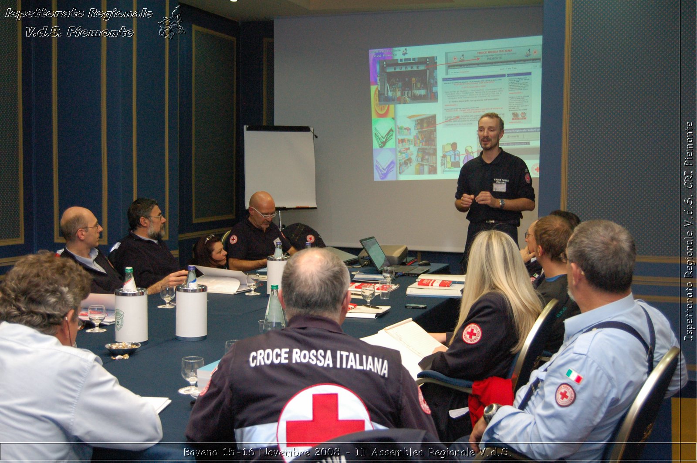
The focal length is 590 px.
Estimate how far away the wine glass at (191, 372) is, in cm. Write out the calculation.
Endpoints: (193, 356), (189, 394)
Physical size ≈ 11.8 cm
Size in pixels = √((193 - 189)² + (394 - 356)²) = 38 px
Depth = focal length × physical size / size in pixels = 590 × 11.8 / 38 = 183.2 cm
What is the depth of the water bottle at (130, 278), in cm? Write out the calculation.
Endpoints: (129, 266), (129, 292)
Physical size ≈ 9.9 cm
Size in pixels = 292 - 266 = 26 px
Depth = focal length × physical size / size in pixels = 590 × 9.9 / 26 = 224.7 cm
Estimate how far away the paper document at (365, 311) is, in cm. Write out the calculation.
Endpoints: (348, 310), (387, 311)
Physical size ≈ 18.9 cm
Size in pixels = √((387 - 348)² + (311 - 310)²) = 39 px
Depth = focal length × physical size / size in pixels = 590 × 18.9 / 39 = 285.9 cm
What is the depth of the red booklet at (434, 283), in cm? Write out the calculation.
Endpoints: (417, 282), (451, 284)
Physical size ≈ 21.4 cm
Size in pixels = √((451 - 417)² + (284 - 282)²) = 34 px
Depth = focal length × physical size / size in pixels = 590 × 21.4 / 34 = 371.4 cm
